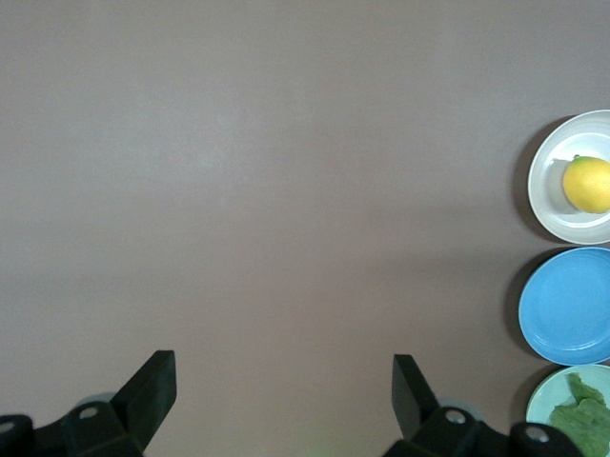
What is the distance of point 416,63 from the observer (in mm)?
518

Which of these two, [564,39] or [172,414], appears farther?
[172,414]

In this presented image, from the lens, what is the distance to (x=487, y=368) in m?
0.594

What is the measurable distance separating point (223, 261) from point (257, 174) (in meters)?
0.145

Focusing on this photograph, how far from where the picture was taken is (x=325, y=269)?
0.575 m

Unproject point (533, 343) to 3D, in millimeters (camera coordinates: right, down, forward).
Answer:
(350, 172, 568)

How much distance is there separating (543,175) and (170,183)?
1.816 feet

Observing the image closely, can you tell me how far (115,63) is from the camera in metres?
0.529

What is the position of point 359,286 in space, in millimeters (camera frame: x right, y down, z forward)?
(81, 84, 578)

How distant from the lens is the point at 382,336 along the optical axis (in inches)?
23.25

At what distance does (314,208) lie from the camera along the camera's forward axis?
558 mm

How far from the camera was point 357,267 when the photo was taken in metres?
0.573

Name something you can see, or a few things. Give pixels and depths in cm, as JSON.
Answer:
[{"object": "lemon", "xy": [588, 184], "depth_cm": 49.2}]

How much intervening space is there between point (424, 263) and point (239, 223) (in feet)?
0.953

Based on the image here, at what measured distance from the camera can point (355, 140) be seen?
1.769 feet

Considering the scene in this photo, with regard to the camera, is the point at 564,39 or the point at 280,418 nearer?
the point at 564,39

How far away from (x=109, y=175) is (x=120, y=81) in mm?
139
